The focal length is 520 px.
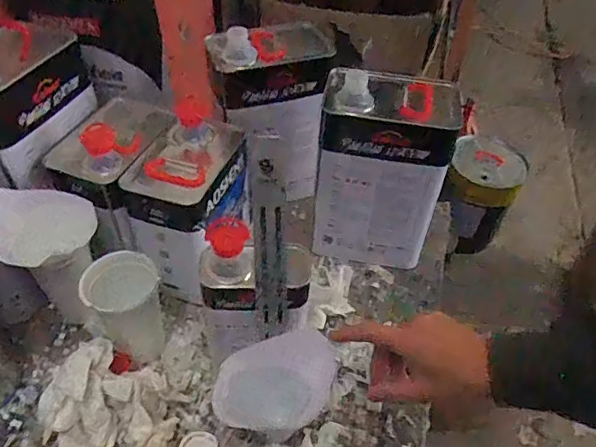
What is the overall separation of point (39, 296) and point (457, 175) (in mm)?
1337

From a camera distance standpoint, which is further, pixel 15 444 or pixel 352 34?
pixel 352 34

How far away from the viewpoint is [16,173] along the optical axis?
24.69 inches

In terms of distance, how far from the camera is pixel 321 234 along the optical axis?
771mm

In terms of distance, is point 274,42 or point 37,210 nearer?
point 37,210

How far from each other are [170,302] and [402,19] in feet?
2.29

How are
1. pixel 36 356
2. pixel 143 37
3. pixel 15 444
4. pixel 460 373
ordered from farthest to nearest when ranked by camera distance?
pixel 143 37, pixel 36 356, pixel 15 444, pixel 460 373

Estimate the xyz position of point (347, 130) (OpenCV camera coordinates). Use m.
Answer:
(0.060, -0.114, 0.636)

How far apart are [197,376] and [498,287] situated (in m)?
1.52

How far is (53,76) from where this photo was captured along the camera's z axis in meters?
0.66

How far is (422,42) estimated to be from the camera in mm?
1071

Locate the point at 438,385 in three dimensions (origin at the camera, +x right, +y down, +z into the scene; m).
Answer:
(0.128, 0.147, 0.474)

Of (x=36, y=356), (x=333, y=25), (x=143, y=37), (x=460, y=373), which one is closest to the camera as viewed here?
(x=460, y=373)

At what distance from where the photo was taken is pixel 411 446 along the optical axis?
60.8 cm

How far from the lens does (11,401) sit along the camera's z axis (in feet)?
2.07

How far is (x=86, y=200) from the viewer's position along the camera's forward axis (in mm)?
652

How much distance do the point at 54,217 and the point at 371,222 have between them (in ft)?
1.38

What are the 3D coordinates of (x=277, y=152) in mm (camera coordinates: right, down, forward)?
(-31, -110, 812)

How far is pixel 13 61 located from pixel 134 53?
0.538ft

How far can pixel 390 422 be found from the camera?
0.62m

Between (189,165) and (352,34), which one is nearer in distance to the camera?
(189,165)

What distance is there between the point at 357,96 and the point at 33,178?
15.98 inches

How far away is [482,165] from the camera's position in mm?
1710
